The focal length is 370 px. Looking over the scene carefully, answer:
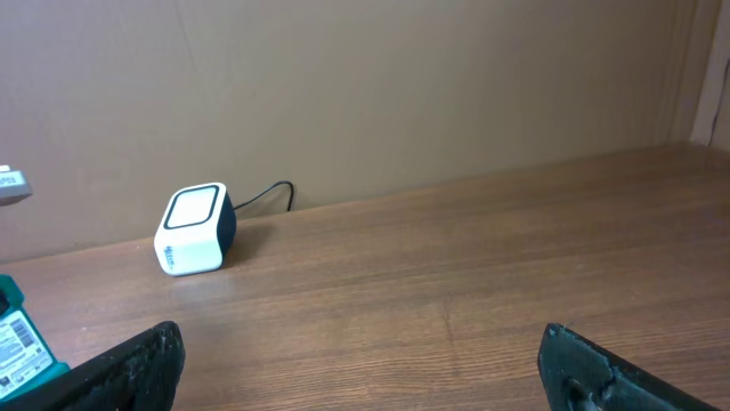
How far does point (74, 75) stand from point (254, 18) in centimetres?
29.0

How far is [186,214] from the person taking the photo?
52.3cm

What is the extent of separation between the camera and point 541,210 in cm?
49.6

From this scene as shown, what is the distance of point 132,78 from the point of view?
553mm

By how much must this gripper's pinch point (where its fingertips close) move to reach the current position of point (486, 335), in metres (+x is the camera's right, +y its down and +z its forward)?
(0.110, 0.080, 0.228)

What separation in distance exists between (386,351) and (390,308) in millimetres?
55

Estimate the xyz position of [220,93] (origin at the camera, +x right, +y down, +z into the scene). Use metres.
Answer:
(-0.216, -0.171, 0.565)

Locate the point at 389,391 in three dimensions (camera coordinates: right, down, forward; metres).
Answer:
(0.022, 0.147, 0.291)

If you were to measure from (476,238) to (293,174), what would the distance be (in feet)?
1.046

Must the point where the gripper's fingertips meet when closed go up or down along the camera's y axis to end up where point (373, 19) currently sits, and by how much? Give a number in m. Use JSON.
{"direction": "up", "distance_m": 0.298}

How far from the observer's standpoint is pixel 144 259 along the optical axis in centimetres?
57.9

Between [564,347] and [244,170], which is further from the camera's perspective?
[244,170]

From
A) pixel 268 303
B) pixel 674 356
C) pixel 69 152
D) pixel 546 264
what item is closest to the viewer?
pixel 674 356

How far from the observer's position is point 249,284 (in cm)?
46.3

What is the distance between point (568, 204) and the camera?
1.627ft

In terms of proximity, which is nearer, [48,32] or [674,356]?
[674,356]

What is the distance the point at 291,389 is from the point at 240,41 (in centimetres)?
46.6

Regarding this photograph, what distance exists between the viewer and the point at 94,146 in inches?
23.61

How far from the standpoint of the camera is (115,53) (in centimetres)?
53.7

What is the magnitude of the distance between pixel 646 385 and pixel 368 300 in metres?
0.341

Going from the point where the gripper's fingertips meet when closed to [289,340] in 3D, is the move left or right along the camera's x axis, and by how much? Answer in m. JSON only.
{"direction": "left", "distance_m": 0.070}

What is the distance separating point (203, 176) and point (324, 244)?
26.2cm

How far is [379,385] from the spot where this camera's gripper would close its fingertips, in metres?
0.231

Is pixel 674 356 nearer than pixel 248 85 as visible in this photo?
Yes

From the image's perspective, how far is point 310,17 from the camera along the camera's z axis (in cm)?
52.2

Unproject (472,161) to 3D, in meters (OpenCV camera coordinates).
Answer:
(0.187, -0.072, 0.623)

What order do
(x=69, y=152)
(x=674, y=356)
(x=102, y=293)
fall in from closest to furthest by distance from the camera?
(x=674, y=356) → (x=102, y=293) → (x=69, y=152)
